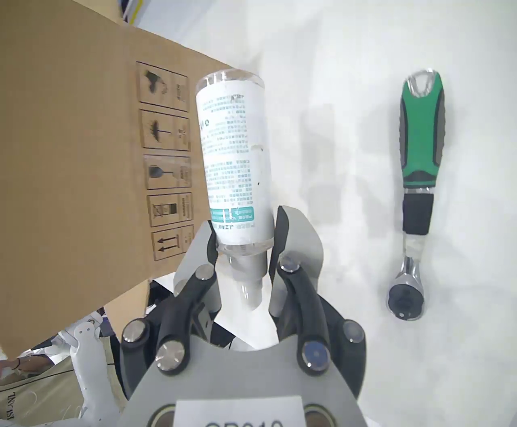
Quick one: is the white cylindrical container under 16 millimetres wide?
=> no
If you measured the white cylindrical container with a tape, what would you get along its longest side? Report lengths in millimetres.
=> 131
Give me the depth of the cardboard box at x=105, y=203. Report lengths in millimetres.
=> 161
